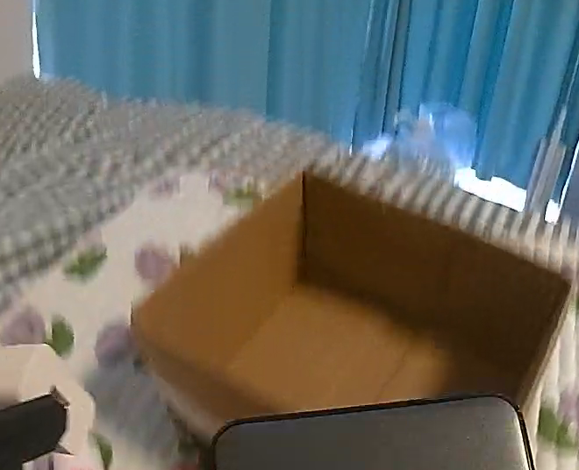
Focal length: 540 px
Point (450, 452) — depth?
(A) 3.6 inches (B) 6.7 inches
A
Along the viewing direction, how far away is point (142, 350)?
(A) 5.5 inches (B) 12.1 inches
B
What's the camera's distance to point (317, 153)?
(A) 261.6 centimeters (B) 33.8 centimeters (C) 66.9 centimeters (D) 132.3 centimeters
C
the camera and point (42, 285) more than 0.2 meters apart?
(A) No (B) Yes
B
